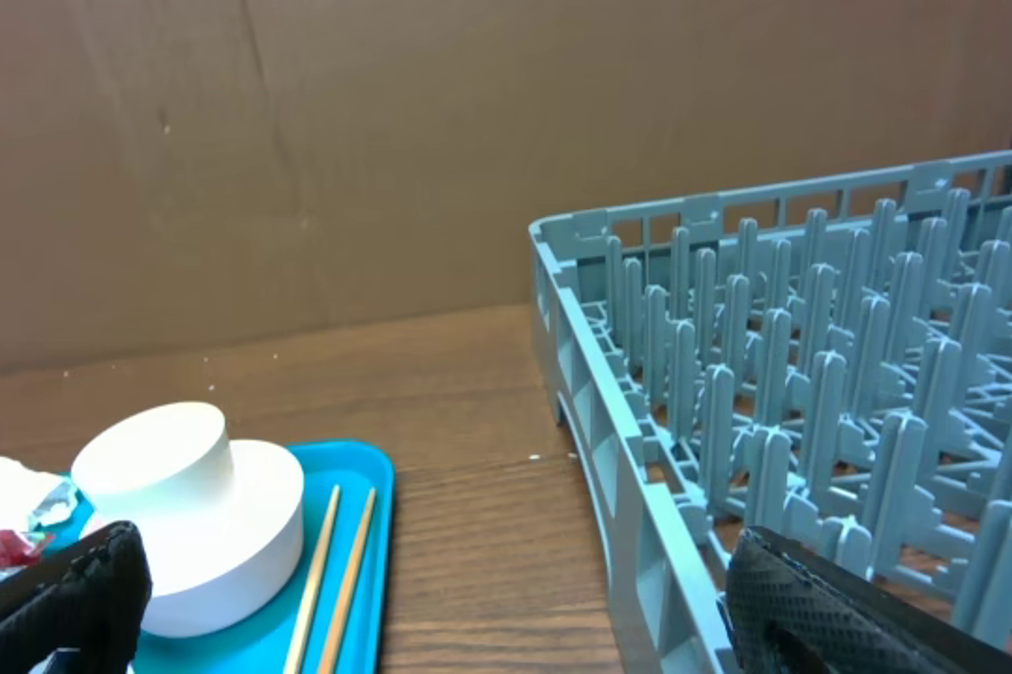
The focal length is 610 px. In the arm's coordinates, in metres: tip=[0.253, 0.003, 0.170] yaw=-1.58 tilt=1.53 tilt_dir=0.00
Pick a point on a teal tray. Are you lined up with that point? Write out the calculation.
Teal tray: at (351, 465)
Spot straight below the gripper: below the image
Gap right in the image ≈ -0.087 m
Gap up in the image ≈ 0.258 m
Image right, in the arm's axes = (cos(yaw), sin(yaw)) = (cos(-1.58), sin(-1.58)) = (-0.009, -1.000)
Image up, in the arm's axes = (-sin(yaw), cos(yaw)) = (1.000, -0.009)
Move = gap right * image right + gap up * image up = -0.087 * (-0.009, -1.000) + 0.258 * (1.000, -0.009) = (0.259, 0.085) m
New position = tip + move = (0.253, 0.003) + (0.259, 0.085) = (0.512, 0.088) m
Length of the move = sqrt(0.259^2 + 0.085^2) = 0.273 m
Lined up (within 0.02 m)? 0.273 >= 0.02, so no
